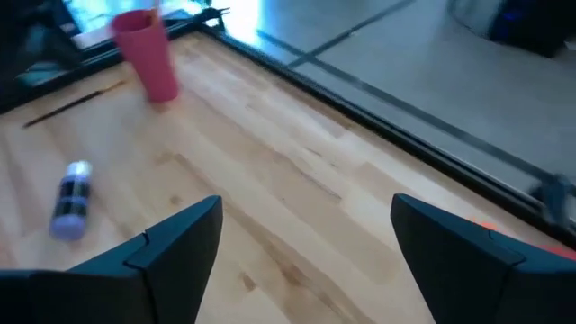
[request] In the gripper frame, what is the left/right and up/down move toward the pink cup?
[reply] 225 millimeters to the left and 69 millimeters up
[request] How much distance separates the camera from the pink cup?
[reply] 426 millimeters
